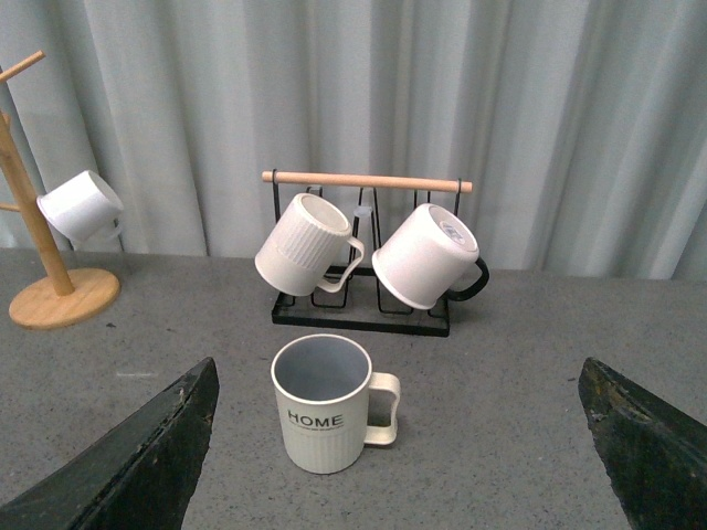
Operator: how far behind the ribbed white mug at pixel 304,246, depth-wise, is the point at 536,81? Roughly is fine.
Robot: 8 centimeters
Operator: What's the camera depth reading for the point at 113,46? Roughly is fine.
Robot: 53 centimeters
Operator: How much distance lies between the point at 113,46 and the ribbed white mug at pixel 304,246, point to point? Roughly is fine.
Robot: 35 centimeters
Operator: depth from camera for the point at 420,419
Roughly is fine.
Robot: 44 centimeters
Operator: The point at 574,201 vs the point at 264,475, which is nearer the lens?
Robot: The point at 264,475
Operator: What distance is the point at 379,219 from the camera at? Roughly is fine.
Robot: 59 centimeters
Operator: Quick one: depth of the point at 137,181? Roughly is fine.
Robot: 64 centimeters
